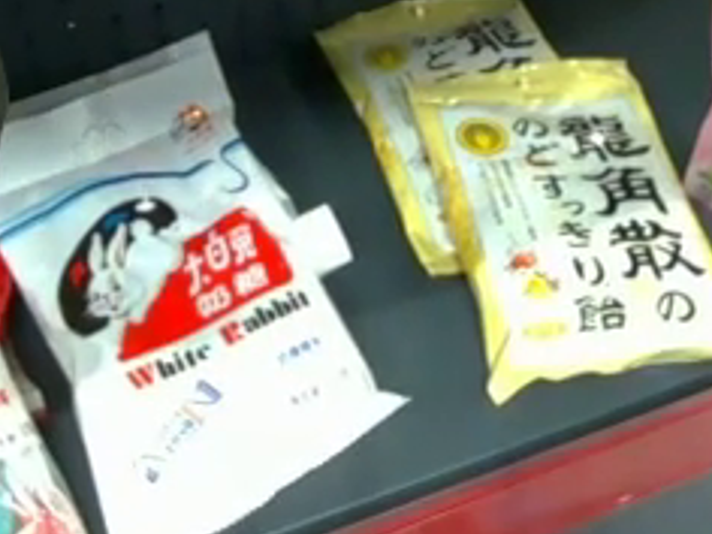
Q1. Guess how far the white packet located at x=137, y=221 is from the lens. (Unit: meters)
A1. It's roughly 0.46 meters from the lens.

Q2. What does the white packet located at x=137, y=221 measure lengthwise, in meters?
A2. It comes to about 0.23 meters.

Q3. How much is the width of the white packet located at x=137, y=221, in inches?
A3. I'd put it at 5 inches.

